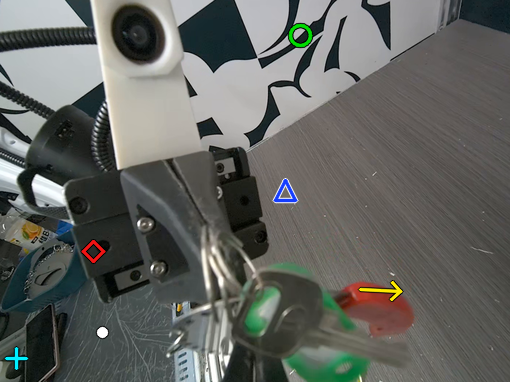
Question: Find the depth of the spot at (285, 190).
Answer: 20.9 in from the camera.

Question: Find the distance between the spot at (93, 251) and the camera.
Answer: Approximately 4.8 in.

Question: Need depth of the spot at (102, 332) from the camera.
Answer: Looks like 20.8 in.

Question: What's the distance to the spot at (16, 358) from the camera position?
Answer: About 22.7 in from the camera.

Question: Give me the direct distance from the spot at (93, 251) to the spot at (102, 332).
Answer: approx 21.4 in

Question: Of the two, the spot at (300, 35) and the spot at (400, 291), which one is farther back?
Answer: It would be the spot at (300, 35).

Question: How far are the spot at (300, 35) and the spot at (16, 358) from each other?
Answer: ~38.5 in

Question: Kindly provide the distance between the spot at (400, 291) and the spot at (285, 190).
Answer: The distance is about 10.6 in.

